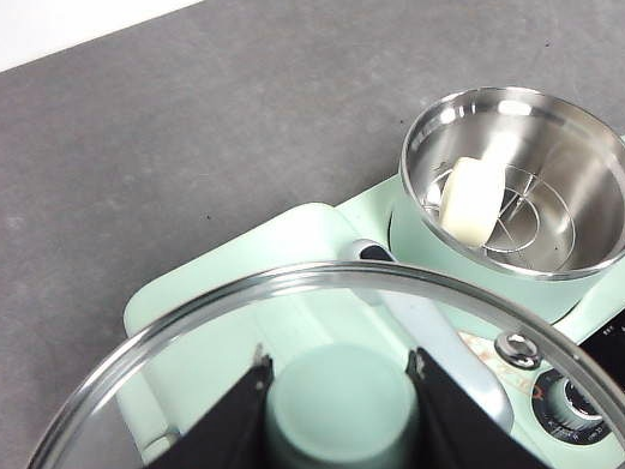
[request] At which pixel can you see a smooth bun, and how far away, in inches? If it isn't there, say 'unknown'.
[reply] column 474, row 200, 14 in
